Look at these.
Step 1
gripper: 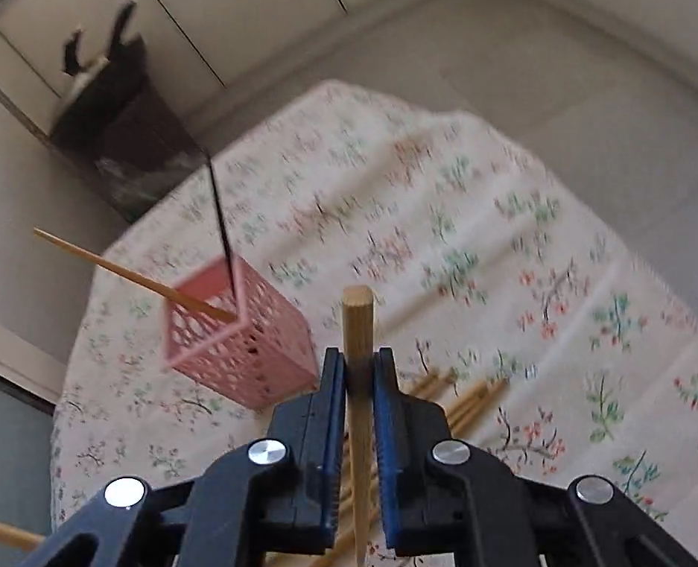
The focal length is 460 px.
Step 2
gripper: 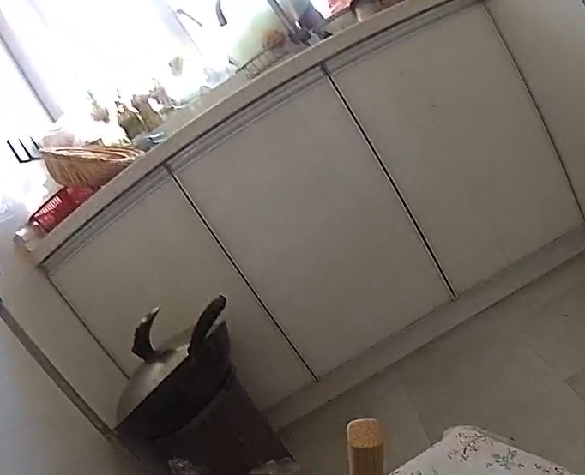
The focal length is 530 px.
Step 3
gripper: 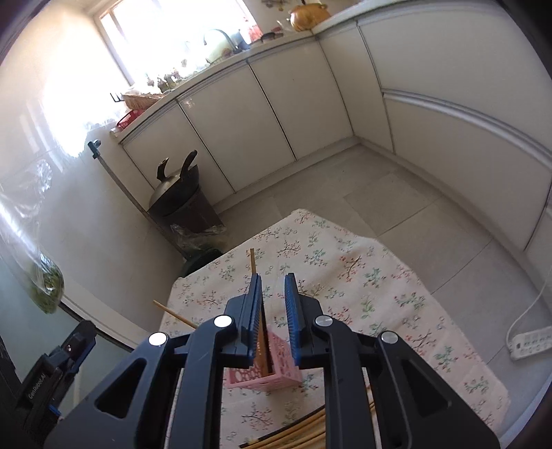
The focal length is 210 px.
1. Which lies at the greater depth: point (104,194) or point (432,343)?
point (104,194)
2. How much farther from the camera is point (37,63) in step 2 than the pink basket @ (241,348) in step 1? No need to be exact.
1438 millimetres
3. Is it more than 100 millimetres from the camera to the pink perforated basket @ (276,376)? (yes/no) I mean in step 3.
yes
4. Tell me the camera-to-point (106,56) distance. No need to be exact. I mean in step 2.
~1718 millimetres
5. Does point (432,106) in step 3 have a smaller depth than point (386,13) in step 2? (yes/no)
yes
